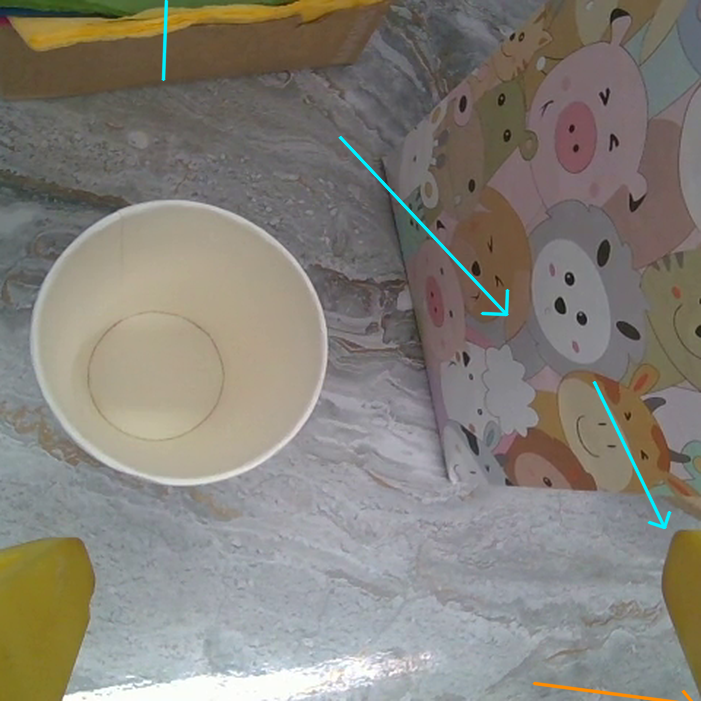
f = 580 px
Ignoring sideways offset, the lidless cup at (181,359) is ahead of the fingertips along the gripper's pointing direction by 17.7 centimetres.
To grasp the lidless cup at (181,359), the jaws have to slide left.
